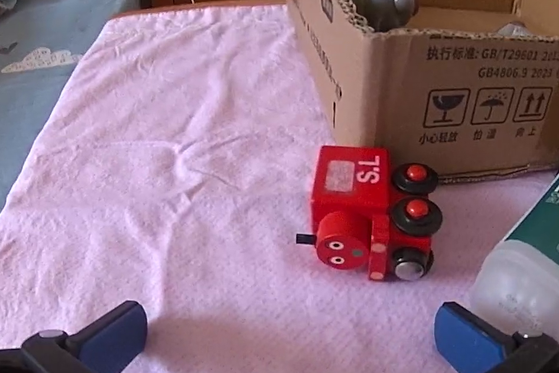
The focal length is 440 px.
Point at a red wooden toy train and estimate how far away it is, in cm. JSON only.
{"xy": [376, 217], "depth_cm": 15.7}
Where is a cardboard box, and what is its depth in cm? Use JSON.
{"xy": [471, 102], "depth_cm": 17.6}
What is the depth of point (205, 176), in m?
0.209
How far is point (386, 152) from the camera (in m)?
0.178
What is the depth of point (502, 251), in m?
0.131
